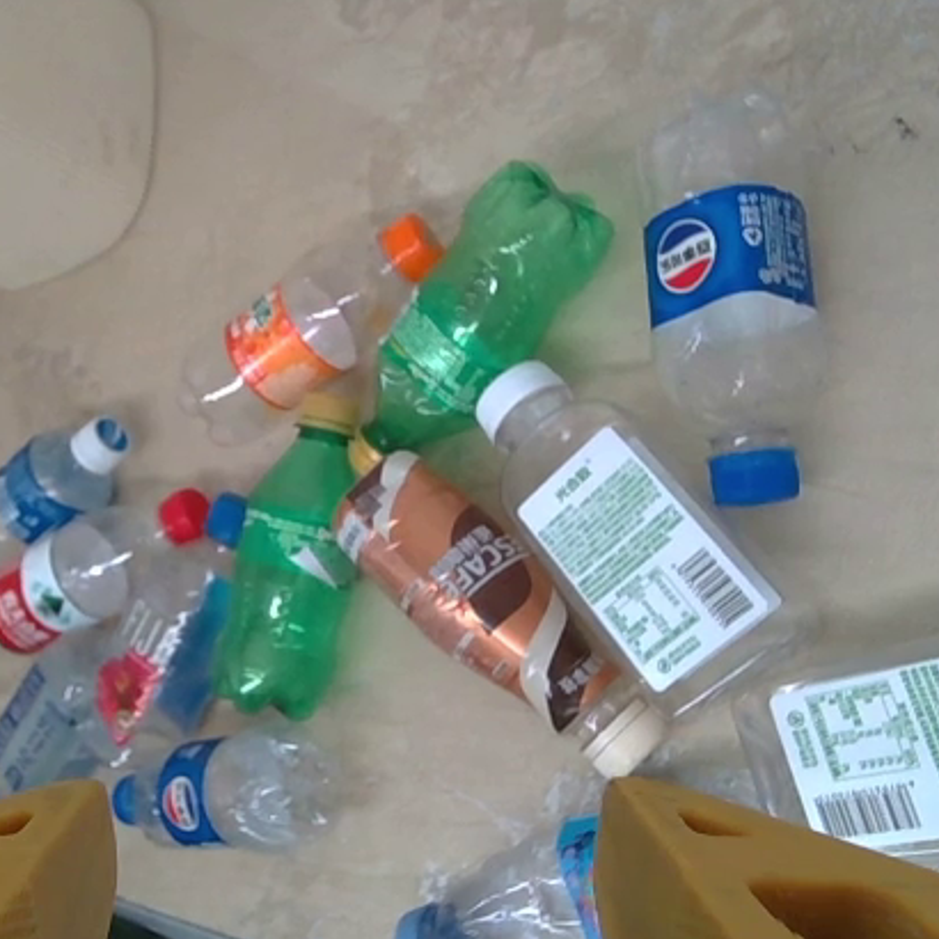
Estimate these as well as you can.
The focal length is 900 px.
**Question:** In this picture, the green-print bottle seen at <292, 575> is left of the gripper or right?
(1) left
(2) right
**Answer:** 1

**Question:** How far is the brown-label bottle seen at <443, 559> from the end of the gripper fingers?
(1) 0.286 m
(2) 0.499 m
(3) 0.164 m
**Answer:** 1

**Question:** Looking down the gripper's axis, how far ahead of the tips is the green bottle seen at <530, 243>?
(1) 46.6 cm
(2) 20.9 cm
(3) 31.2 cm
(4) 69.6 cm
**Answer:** 3

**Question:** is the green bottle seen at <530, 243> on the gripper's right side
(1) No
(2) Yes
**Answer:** 2

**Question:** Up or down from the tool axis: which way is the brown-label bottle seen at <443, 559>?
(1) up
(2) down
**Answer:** 2

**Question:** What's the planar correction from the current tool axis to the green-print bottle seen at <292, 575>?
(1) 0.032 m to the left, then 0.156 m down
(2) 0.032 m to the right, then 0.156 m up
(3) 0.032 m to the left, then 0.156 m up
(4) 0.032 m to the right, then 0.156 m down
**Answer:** 1

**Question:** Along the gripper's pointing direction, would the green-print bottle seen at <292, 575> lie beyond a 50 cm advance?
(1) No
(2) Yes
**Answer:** 1

